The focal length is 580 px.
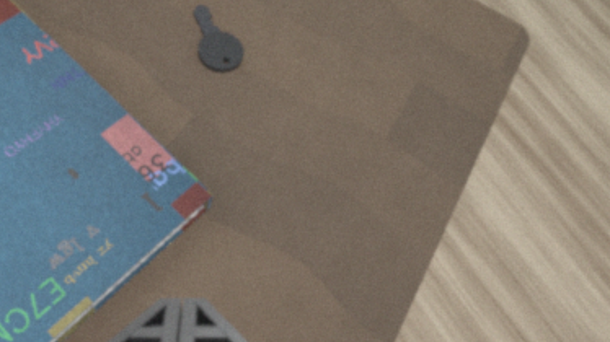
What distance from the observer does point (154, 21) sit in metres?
0.286

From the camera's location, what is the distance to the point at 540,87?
33.2 centimetres

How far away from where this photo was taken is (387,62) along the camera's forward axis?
0.311m

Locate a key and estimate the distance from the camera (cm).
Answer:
[217, 44], 28.5 cm

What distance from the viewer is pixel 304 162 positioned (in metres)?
0.274

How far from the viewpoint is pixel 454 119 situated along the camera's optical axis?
305 mm

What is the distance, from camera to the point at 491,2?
35.2cm

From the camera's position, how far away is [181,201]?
9.18 inches

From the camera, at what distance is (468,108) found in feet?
1.020

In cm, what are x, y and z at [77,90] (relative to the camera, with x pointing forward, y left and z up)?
(24.2, 10.0, 3.5)
